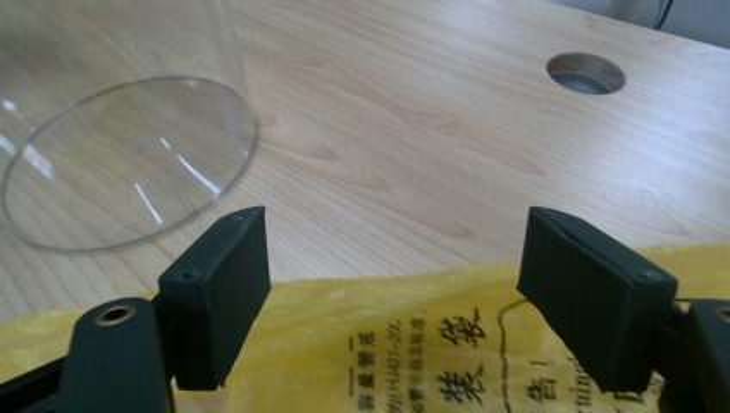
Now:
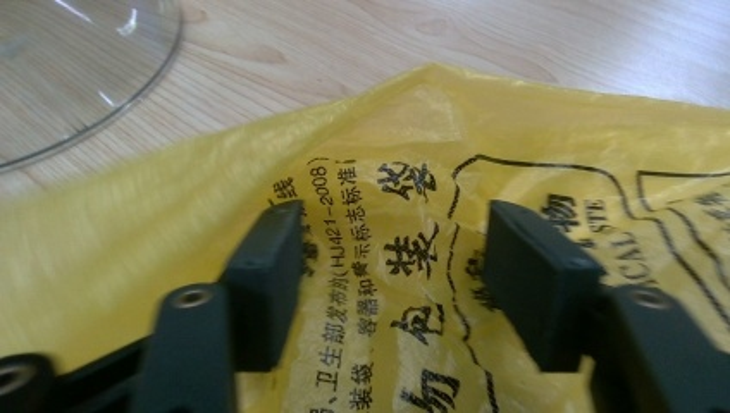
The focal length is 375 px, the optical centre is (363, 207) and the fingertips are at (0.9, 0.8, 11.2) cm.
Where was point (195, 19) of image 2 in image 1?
[267, 122]
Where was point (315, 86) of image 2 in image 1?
[361, 178]
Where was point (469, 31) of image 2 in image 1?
[476, 132]
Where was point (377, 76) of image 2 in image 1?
[407, 170]
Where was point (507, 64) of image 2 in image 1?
[506, 160]
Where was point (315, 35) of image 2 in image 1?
[359, 135]
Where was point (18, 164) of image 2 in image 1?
[150, 238]
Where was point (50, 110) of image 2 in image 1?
[169, 197]
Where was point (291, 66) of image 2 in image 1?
[342, 162]
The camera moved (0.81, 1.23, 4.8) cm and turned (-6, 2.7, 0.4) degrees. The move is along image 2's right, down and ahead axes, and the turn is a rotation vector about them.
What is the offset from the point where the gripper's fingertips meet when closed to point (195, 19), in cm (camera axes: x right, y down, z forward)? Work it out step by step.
Match in image 1: (267, 122)
Lens distortion: small
Without the rotation = (267, 122) rotated by (6, -2.7, -0.4) degrees = (244, 79)
Parallax in y = 79 - 19 = 60 px
Pixels from centre = 79 - 207 = -128 px
Depth = (focal length * move down - pixels from centre * move ahead) / parallax = (375 * 1.23 - (-128) * 4.8) / 60 = (461.25 - (-614.4)) / 60 = 1075.65 / 60 = 17.9 cm
Right of the camera = (x - centre x) * depth / focal length = (195 - 363) * 17.9 / 375 = -8.0 cm
Down from the camera = (y - centre y) * depth / focal length = (19 - 207) * 17.9 / 375 = -9.0 cm
From the fingertips = (right, down, depth) - fingertips = (-8.0, -9.0, 17.9) - (0.9, 0.8, 11.2) = (-8.9, -9.8, 6.7) cm
Between the fingers? no
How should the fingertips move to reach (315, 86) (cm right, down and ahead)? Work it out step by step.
Match in image 1: (361, 178)
Lens distortion: small
Without the rotation = (361, 178) rotated by (6, -2.7, -0.4) degrees = (343, 138)
Parallax in y = 138 - 86 = 52 px
Pixels from centre = 138 - 207 = -69 px
Depth = (focal length * move down - pixels from centre * move ahead) / parallax = (375 * 1.23 - (-69) * 4.8) / 52 = (461.25 - (-331.2)) / 52 = 792.45 / 52 = 15.2 cm
Right of the camera = (x - centre x) * depth / focal length = (315 - 363) * 15.2 / 375 = -1.9 cm
Down from the camera = (y - centre y) * depth / focal length = (86 - 207) * 15.2 / 375 = -4.9 cm
From the fingertips = (right, down, depth) - fingertips = (-1.9, -4.9, 15.2) - (0.9, 0.8, 11.2) = (-2.8, -5.7, 4.0) cm
Between the fingers? no
